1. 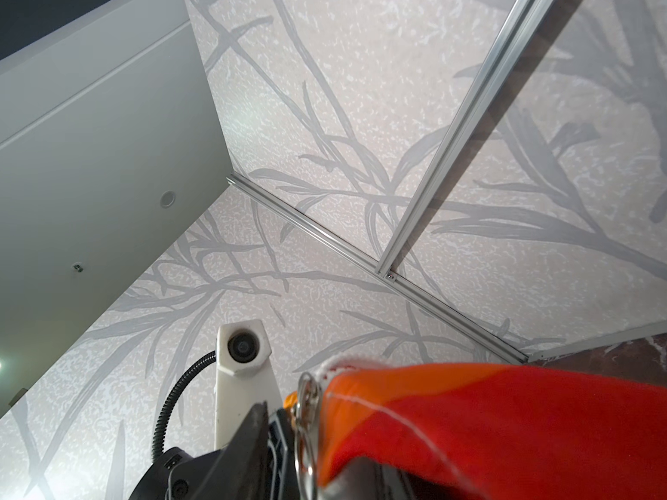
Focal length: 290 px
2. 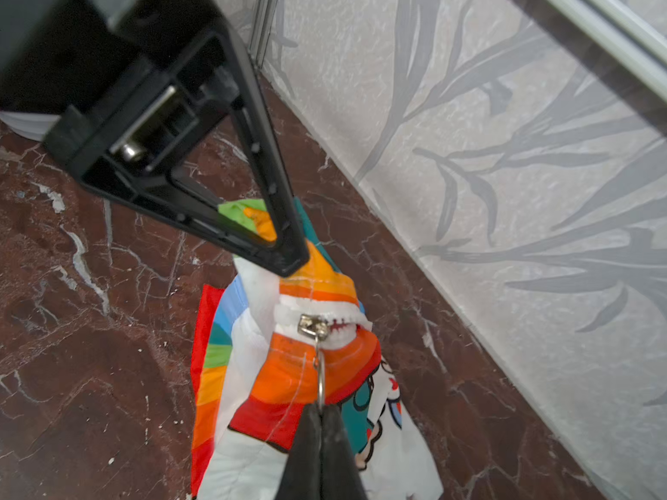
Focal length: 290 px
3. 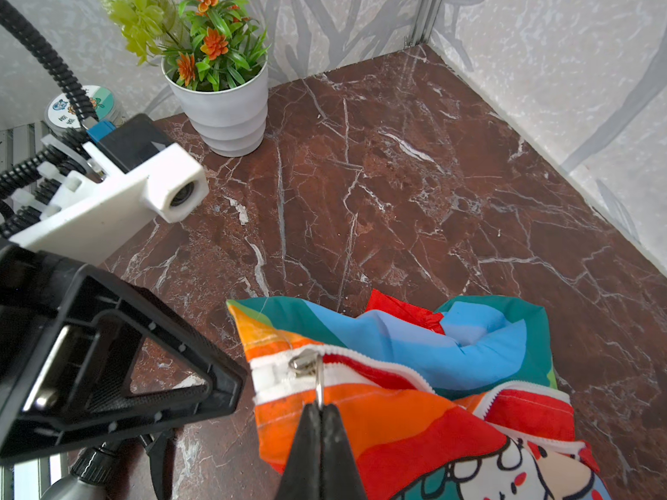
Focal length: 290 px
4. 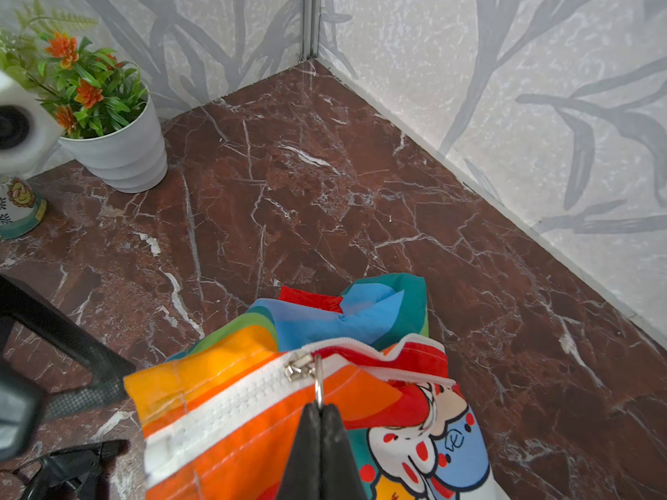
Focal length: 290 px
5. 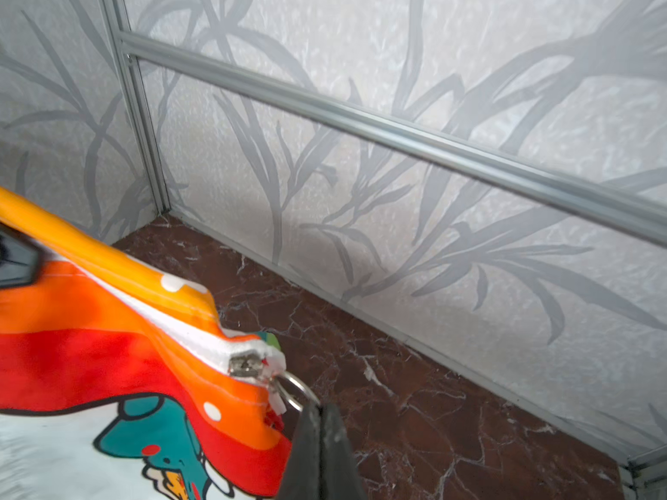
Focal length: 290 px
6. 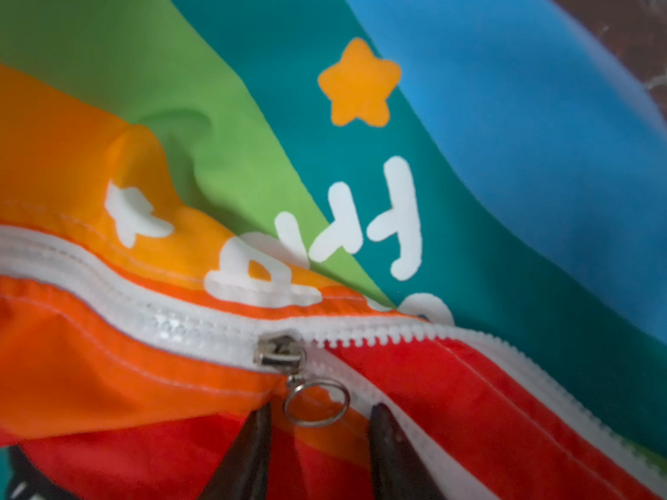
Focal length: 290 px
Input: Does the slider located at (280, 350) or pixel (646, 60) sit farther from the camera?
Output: pixel (646, 60)
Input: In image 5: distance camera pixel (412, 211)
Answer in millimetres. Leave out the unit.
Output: 522
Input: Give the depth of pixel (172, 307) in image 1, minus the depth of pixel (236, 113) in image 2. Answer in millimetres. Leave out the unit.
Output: 652
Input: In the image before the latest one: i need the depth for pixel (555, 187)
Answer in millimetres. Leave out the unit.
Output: 378
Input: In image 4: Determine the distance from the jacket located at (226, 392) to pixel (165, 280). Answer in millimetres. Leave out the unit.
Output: 319
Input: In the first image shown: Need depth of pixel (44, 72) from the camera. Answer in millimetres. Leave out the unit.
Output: 1192
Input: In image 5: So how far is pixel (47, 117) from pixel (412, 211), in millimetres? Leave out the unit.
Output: 721
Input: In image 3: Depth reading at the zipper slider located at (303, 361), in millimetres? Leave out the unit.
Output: 114
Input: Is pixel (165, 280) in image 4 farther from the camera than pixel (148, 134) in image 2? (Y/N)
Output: Y.
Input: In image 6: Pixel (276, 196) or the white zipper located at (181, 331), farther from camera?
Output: pixel (276, 196)
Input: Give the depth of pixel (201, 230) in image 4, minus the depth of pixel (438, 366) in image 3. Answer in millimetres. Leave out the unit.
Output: 183
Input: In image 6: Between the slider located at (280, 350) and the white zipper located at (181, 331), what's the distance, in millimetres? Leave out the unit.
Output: 28
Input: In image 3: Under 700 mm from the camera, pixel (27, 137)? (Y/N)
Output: Y.
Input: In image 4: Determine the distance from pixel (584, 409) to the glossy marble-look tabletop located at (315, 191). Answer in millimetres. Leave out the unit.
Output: 439
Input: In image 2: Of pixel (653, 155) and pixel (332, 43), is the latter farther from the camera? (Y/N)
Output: Y.
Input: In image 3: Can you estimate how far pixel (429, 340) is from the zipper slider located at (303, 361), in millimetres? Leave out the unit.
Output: 163
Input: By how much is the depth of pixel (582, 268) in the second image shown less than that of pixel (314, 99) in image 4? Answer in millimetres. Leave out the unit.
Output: 130
